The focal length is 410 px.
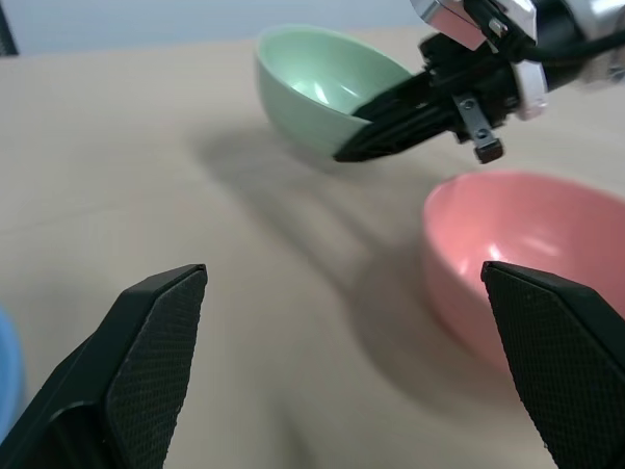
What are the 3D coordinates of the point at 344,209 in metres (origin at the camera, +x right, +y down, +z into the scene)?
(0.024, -0.018, 0.303)

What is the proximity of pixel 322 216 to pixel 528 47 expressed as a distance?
0.526ft

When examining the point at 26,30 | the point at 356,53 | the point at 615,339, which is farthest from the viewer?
the point at 26,30

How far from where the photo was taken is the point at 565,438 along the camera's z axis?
70 mm

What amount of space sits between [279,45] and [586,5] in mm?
186

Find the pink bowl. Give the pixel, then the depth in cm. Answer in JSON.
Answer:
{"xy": [537, 237], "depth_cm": 25.4}

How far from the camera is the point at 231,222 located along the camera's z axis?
11.34 inches

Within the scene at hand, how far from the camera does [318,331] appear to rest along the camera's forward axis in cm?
21.1

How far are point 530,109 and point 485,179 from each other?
0.045 metres

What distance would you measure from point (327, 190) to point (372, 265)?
93 millimetres

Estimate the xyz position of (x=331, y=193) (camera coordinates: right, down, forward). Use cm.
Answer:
(1.4, -3.1, 32.1)

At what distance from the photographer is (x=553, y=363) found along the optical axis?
74mm

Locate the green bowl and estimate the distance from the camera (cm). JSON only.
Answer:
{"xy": [316, 77], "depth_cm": 32.1}

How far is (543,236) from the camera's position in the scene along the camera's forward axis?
254 millimetres

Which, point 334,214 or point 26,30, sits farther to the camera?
point 26,30

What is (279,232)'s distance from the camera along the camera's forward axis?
0.279 metres

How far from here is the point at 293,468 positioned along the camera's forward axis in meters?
0.156

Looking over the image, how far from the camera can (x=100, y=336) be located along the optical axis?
0.065m

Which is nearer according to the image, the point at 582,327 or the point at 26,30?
the point at 582,327
